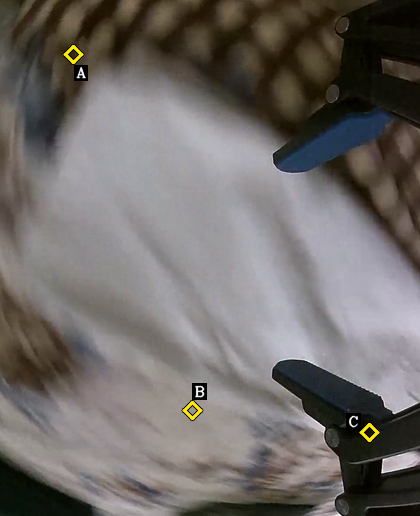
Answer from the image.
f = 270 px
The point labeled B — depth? 9.4 in
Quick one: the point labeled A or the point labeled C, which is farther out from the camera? the point labeled A
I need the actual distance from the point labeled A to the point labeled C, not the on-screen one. 9.3 in
